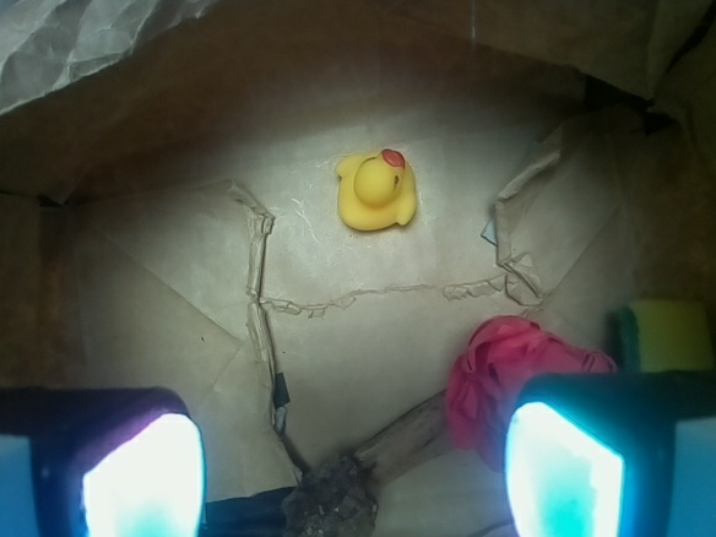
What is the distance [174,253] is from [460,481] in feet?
0.514

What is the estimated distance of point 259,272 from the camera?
0.567 ft

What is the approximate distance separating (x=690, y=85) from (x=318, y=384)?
15.8 cm

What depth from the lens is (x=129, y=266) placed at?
0.174 meters

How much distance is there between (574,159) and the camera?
0.546ft

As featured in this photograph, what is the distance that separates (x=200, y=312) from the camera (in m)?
0.173

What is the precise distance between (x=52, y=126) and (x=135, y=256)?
6.8 centimetres

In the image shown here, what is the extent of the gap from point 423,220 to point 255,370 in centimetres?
9.6

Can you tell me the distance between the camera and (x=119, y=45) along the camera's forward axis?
8.4 cm

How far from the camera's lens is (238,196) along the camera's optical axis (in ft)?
0.569

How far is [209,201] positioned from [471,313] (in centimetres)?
12.2

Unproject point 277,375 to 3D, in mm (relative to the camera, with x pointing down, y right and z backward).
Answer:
(46, -34, -172)

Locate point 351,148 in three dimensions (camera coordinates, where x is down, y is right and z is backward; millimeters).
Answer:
(-51, -3, -172)

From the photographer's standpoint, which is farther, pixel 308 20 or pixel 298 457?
pixel 298 457

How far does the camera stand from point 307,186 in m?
0.172

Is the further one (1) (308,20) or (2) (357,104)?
(2) (357,104)

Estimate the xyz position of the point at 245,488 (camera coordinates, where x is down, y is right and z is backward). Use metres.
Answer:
(0.096, -0.049, -0.170)

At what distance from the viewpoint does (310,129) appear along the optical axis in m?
0.172

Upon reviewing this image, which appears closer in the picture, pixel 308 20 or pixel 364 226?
pixel 308 20

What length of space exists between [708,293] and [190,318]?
0.658ft

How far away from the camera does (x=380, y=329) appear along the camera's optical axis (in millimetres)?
170
